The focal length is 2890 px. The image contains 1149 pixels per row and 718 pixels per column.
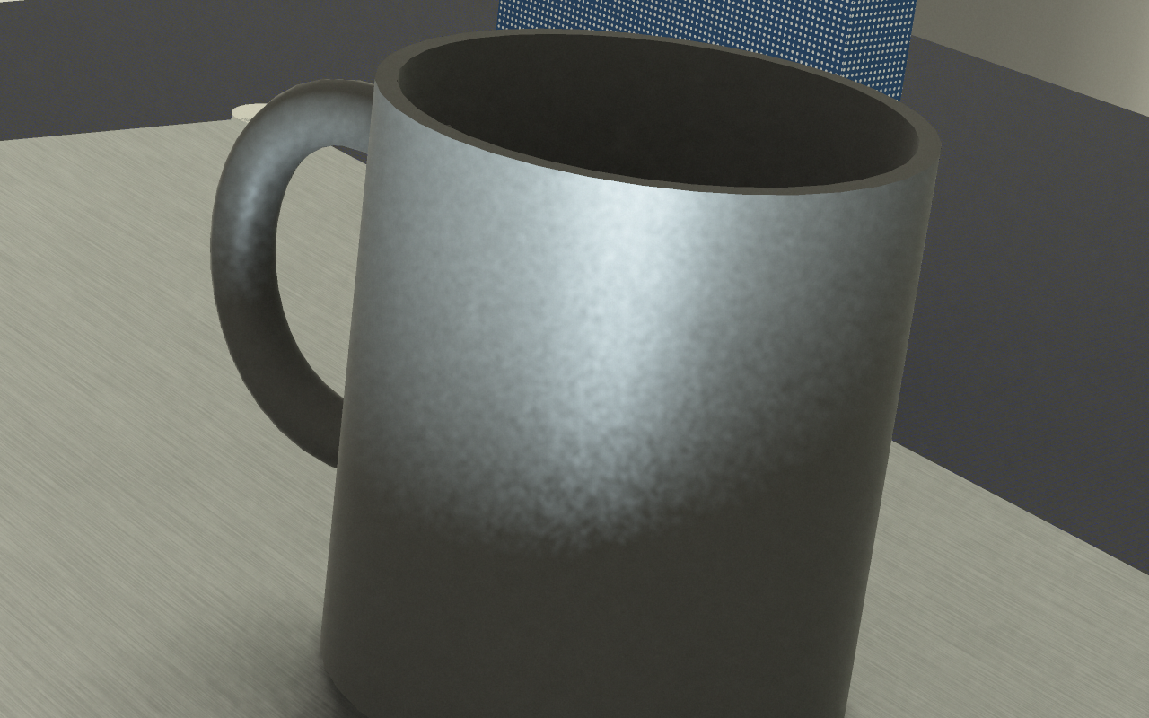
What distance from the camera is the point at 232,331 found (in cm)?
44.0

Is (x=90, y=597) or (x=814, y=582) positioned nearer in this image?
(x=814, y=582)

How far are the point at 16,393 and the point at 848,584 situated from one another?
6.50 inches

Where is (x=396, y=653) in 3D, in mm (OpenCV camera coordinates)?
(-24, 40, 391)

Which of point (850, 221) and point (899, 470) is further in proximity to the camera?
point (899, 470)

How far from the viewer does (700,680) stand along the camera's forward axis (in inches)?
15.06

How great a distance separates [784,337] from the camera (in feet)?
1.21

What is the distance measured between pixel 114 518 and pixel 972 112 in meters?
5.58

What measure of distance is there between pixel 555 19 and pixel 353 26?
1828mm

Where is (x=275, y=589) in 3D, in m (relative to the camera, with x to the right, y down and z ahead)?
(-0.045, 0.034, 0.432)

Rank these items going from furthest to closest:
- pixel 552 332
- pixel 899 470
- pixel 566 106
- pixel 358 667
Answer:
pixel 899 470
pixel 566 106
pixel 358 667
pixel 552 332

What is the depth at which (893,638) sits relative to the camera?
442mm

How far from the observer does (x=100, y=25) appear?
5.76 m

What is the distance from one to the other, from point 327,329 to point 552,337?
179 mm

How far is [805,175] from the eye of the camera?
423 mm

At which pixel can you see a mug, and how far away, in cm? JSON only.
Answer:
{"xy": [594, 370], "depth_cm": 36.5}

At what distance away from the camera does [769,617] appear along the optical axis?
15.11 inches

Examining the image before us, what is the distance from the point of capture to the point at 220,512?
0.46m
